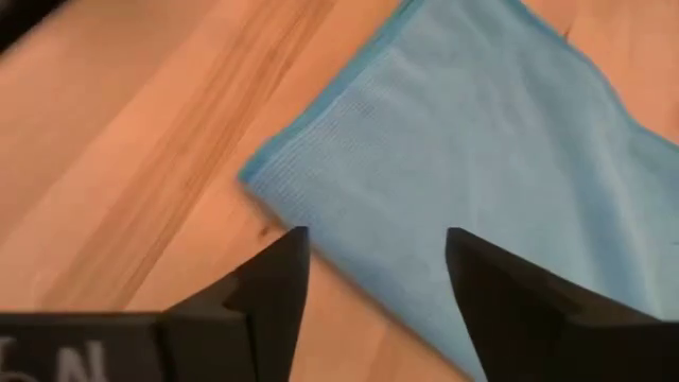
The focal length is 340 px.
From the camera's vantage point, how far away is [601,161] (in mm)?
216

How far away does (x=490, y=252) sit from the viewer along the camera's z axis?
0.279ft

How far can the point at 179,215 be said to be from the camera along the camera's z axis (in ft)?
0.44

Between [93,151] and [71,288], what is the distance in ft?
0.17

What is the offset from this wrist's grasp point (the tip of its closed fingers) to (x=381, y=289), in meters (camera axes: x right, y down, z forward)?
(0.008, 0.024, 0.041)

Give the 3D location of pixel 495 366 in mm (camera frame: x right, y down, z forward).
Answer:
(35, 40, 77)

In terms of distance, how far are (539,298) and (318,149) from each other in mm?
115

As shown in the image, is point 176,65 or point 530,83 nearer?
point 176,65

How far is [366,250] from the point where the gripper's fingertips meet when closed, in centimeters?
4.5

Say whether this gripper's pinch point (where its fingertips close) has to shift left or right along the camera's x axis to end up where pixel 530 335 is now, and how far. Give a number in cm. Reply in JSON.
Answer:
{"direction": "right", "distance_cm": 2.5}

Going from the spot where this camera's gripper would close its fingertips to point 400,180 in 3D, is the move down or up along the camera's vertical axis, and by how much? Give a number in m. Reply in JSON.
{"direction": "up", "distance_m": 0.023}

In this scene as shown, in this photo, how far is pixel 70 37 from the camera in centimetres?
14.2

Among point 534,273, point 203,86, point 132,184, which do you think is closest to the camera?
point 534,273

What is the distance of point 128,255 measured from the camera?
126mm

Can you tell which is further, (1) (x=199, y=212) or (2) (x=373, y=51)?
(2) (x=373, y=51)

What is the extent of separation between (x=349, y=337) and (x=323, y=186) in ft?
0.21

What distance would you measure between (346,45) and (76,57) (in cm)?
12.2

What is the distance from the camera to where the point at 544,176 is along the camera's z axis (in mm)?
198

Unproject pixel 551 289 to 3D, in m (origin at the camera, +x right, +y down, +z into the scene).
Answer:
(0.041, 0.019, 0.066)

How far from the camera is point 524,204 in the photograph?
0.616 feet

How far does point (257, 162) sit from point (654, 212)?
246mm

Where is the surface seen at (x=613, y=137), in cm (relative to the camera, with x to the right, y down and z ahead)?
(18.2, -3.5, 22.7)

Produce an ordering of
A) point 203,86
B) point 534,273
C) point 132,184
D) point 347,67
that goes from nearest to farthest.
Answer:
1. point 534,273
2. point 132,184
3. point 203,86
4. point 347,67

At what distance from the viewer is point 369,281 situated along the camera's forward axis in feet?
0.49

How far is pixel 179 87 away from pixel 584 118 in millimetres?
241

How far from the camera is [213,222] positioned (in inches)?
5.42
